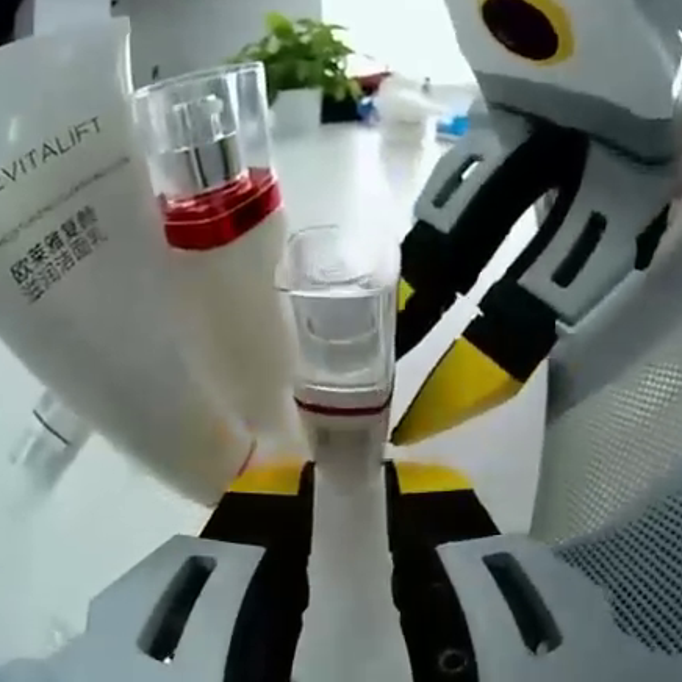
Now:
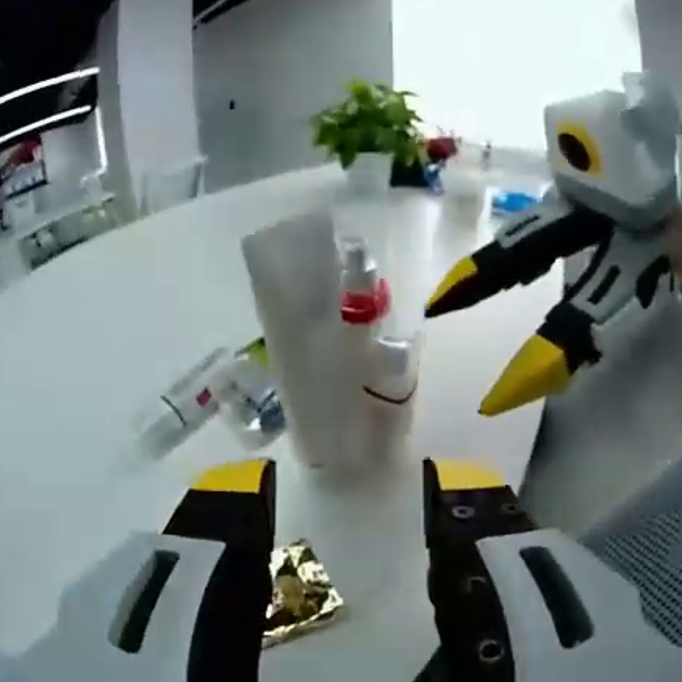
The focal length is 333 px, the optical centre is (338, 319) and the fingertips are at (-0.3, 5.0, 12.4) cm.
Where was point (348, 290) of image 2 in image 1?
[182, 191]
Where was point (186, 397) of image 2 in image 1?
[57, 408]
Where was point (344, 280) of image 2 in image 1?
[166, 165]
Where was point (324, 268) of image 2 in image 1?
[103, 127]
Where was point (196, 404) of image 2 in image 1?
[71, 415]
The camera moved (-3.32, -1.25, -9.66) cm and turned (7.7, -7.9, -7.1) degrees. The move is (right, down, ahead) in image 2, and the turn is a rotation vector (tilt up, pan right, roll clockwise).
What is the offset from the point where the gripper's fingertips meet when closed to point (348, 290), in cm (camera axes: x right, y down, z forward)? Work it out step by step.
Same point in image 1: (182, 191)
Lens distortion: too large to triangulate
Depth ≈ 18.4 cm
Right of the camera = (x - centre x) * depth / focal length = (348 - 338) * 18.4 / 333 = 0.6 cm
Down from the camera = (y - centre y) * depth / focal length = (290 - 319) * 18.4 / 333 = -1.6 cm
From the fingertips = (right, down, depth) - fingertips = (0.6, -1.6, 18.4) - (-0.3, 5.0, 12.4) = (0.9, -6.6, 6.0) cm
Between the fingers? no
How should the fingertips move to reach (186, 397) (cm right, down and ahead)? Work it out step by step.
Same point in image 1: (57, 408)
Lens distortion: too large to triangulate
Depth ≈ 26.3 cm
Right of the camera ≈ -13.3 cm
Down from the camera ≈ 6.8 cm
From the fingertips = (right, down, depth) - fingertips = (-13.3, 6.8, 26.3) - (-0.3, 5.0, 12.4) = (-13.0, 1.8, 13.9) cm
Between the fingers? no
